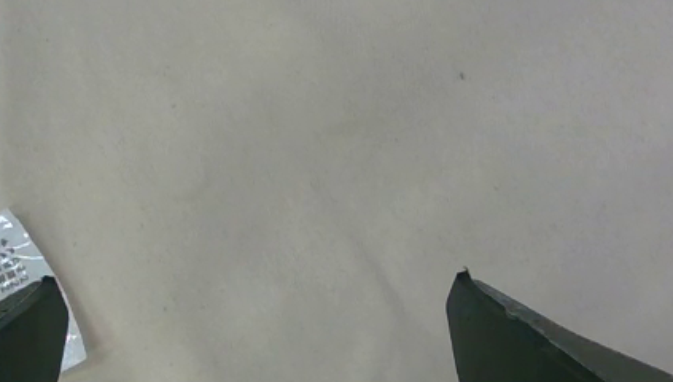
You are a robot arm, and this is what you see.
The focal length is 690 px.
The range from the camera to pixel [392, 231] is two hundred forty-seven millimetres.
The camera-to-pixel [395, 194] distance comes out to two hundred forty-nine millimetres.
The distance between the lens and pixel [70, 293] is two hundred twenty-nine millimetres.
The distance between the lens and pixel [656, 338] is two hundred fifty-two millimetres.
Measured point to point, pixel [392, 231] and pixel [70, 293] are one hundred fifteen millimetres apart.
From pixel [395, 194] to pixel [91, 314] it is one hundred fifteen millimetres.
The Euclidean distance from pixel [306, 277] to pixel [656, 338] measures one hundred twenty-five millimetres.
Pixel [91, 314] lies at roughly two hundred twenty-nine millimetres from the camera.
